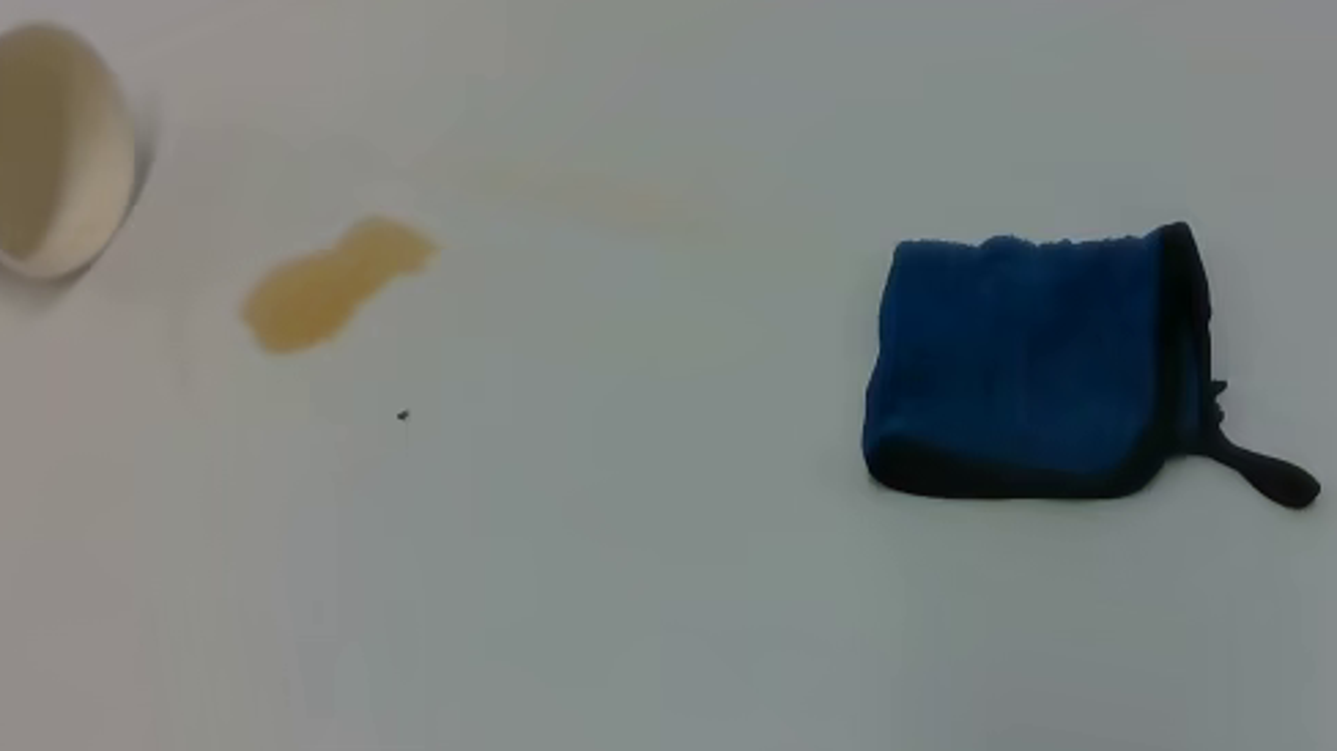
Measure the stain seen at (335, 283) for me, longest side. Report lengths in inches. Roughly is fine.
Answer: 3 inches
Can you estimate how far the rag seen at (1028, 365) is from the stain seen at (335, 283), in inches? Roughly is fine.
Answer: 10 inches
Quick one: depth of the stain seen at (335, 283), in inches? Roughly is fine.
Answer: 25 inches
